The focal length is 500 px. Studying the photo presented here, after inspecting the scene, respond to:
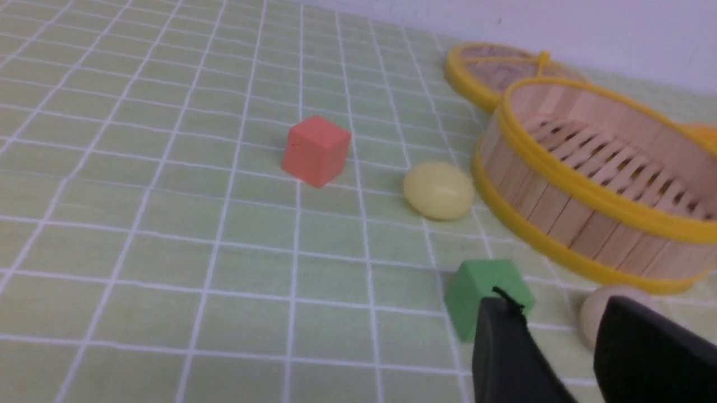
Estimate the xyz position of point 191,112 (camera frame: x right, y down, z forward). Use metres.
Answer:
(-0.139, -0.078, 0.416)

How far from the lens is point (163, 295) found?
10.60 inches

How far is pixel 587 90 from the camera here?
0.51 metres

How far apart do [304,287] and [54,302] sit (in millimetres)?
127

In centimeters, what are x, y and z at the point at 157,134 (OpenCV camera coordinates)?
(-15.3, -5.5, 38.0)

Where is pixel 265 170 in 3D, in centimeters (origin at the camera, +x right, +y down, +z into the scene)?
(-7.2, -2.8, 37.9)

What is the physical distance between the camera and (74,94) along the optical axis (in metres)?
0.40

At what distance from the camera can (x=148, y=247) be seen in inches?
11.53

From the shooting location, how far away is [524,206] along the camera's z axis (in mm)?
389

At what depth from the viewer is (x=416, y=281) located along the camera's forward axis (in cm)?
32.8

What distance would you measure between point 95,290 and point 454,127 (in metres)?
0.37

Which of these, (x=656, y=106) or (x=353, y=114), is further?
(x=656, y=106)

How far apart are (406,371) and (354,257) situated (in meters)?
0.09

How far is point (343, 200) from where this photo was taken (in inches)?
14.81

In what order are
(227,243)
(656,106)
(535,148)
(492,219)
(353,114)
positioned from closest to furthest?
(227,243), (535,148), (492,219), (353,114), (656,106)

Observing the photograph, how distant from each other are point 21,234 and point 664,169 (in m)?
0.54

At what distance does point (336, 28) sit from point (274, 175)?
355 mm

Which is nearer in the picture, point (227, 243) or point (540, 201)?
point (227, 243)

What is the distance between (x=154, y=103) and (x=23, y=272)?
0.20 metres

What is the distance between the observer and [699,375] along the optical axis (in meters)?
0.09

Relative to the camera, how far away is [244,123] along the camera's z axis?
42.3 centimetres

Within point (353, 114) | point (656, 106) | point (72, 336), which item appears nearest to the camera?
point (72, 336)

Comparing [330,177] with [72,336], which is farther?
[330,177]
